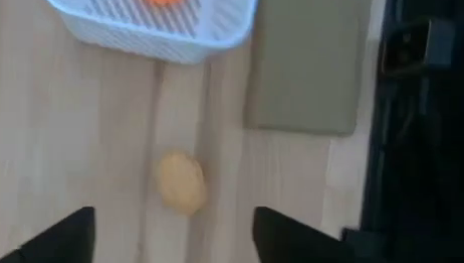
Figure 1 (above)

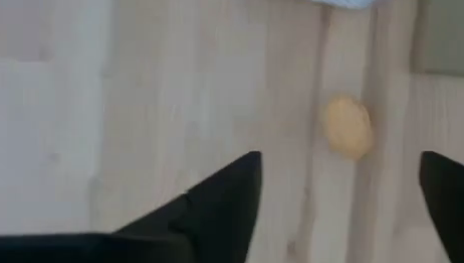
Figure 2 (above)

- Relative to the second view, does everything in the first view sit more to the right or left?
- left
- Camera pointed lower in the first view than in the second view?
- no
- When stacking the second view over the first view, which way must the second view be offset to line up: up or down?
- down
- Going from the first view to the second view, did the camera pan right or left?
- left
